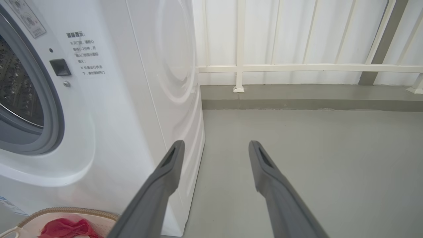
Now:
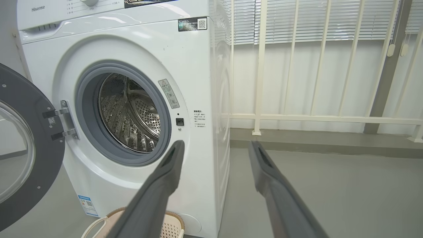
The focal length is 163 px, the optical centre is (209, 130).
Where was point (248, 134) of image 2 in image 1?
[229, 92]
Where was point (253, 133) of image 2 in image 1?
[234, 89]
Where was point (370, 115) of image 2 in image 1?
[372, 61]
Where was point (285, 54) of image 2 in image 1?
out of view
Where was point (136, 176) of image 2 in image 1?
[42, 166]
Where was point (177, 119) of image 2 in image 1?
[53, 62]
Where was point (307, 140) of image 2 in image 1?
[298, 95]
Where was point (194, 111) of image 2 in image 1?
[69, 37]
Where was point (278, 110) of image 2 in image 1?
[265, 59]
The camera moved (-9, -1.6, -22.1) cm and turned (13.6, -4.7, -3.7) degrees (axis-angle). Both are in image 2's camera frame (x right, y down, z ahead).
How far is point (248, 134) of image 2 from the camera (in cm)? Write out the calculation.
In image 1: (229, 92)
Lens distortion: small
With the camera's turn undone = (229, 92) rotated by (-13.6, 4.7, 3.7) degrees = (243, 133)
Disparity in x = 243 - 248 = -5 px, too small to triangulate
Depth by eye ≈ 136.9 cm
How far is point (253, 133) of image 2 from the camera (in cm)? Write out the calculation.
In image 1: (234, 89)
Lens distortion: small
With the camera's turn undone = (234, 89) rotated by (-13.6, 4.7, 3.7) degrees = (248, 130)
Disparity in x = 248 - 253 = -5 px, too small to triangulate
Depth by eye ≈ 134.8 cm
